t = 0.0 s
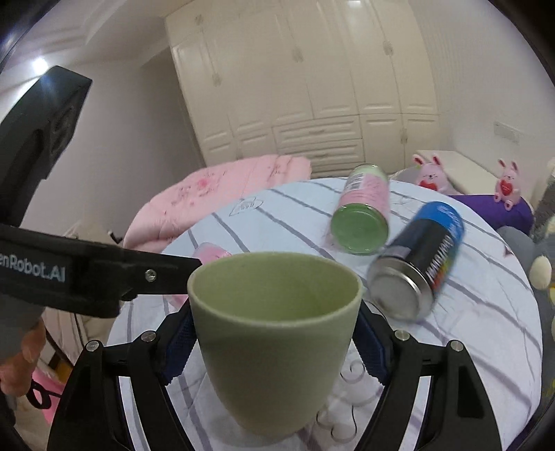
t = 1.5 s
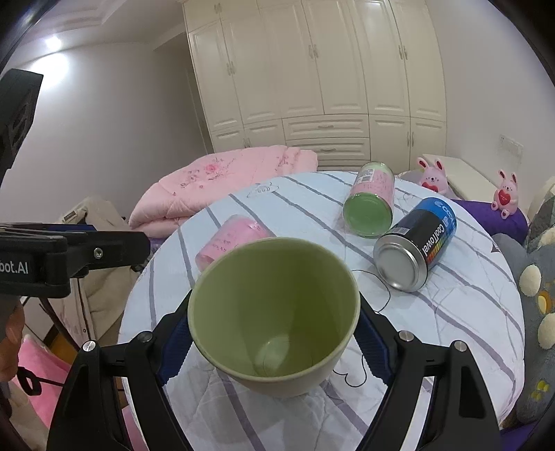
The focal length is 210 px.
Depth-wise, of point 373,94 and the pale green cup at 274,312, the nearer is the pale green cup at 274,312.
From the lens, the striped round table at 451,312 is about 0.15 metres away.
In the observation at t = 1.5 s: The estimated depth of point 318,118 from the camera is 1.68 metres.
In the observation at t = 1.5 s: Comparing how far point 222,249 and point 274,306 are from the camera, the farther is point 222,249.
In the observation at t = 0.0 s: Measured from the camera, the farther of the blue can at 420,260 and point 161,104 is point 161,104.
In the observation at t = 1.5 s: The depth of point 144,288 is 0.25 metres.
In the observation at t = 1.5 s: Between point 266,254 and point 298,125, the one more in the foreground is point 266,254.
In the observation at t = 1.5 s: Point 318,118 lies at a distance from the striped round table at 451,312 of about 1.93 metres.
